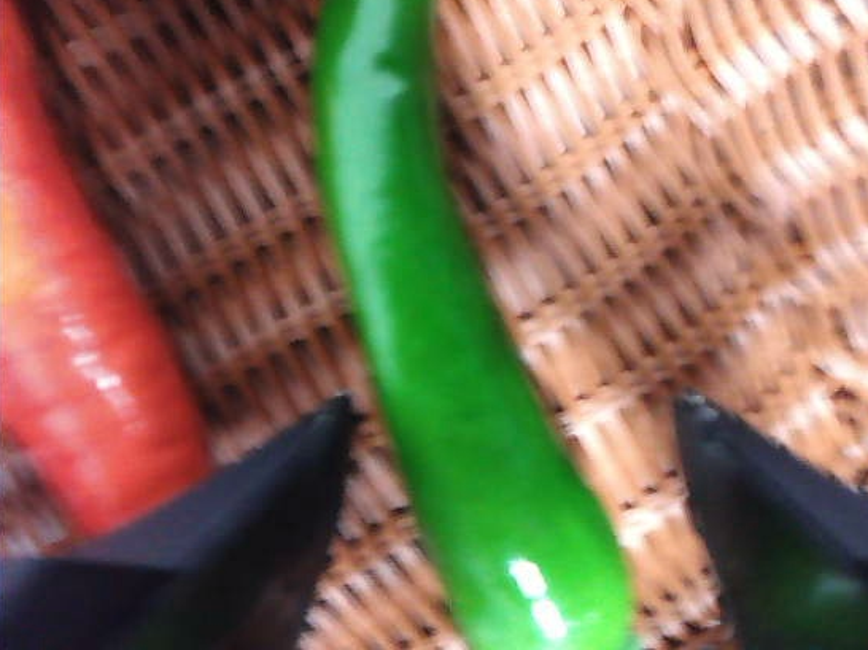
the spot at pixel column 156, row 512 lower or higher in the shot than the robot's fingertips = lower
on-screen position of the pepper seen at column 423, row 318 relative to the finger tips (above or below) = above
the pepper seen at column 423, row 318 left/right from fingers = left by 1.6 cm
